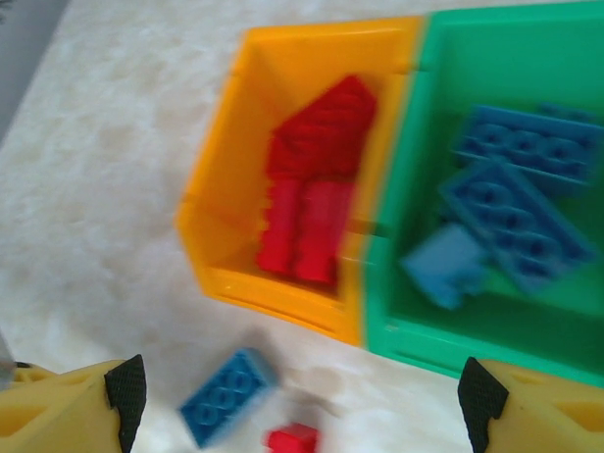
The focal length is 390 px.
Query: I need to know if the green bin at (455, 63) is closer than 5 in to the camera.
A: No B: Yes
Result: A
Query: Check if the point at (123, 251) is closer to camera than the point at (579, 247).
A: Yes B: No
Result: B
Query: Check: the point at (590, 102) nearer than 4 in to camera?
A: Yes B: No
Result: B
